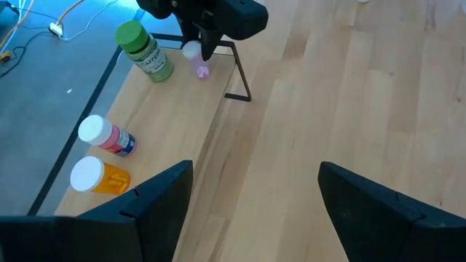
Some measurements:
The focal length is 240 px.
(1) Quick one: in the image, is the white cap at (86, 177) down or up from the pink bottle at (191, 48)?
Solution: down
(2) Quick check: is the end effector to the right of the white cap at (86, 177)?
Solution: yes
(3) What horizontal direction, left or right, takes the white cap at (86, 177) to the pink bottle in this picture?
Solution: right
